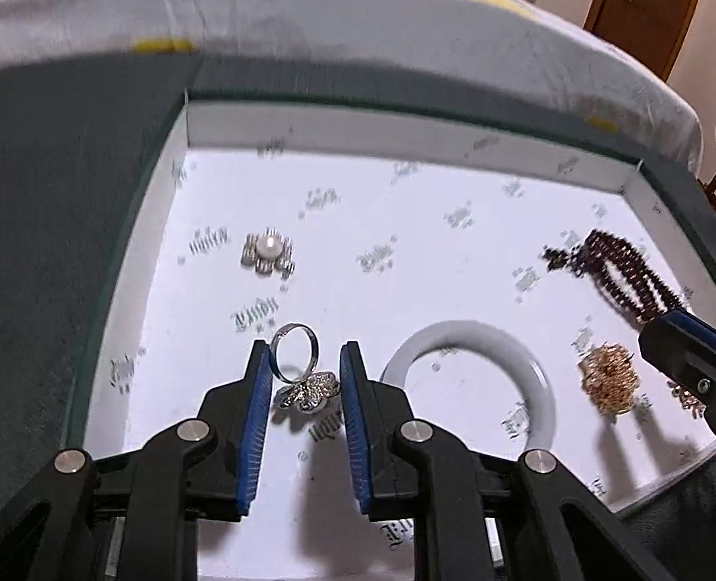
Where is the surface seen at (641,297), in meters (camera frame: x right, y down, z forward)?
(0.161, 0.008, 0.188)

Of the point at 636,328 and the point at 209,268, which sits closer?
the point at 209,268

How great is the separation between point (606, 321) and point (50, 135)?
13.73 inches

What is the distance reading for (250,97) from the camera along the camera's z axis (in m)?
0.189

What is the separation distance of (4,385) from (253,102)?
0.583ft

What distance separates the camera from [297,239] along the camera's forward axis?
174 millimetres

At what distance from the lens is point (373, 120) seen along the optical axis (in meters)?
0.208

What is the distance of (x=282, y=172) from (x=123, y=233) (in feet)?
0.322

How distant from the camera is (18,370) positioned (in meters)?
0.108

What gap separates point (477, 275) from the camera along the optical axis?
0.184 metres

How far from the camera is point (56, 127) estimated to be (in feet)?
0.660

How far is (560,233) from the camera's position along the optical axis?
220mm

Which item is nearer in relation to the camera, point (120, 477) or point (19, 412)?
point (120, 477)

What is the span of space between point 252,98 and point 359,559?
8.21 inches

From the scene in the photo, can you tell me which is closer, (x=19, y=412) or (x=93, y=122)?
(x=19, y=412)

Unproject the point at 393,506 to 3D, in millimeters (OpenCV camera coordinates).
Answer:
(8, 41, 68)

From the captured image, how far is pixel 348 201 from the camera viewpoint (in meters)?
0.197

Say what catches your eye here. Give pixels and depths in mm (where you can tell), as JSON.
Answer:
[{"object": "white bangle", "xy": [469, 379]}, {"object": "white printed tray", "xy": [176, 199], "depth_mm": 174}, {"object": "silver flower ring", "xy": [302, 373]}, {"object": "pearl brooch", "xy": [269, 252], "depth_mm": 162}]
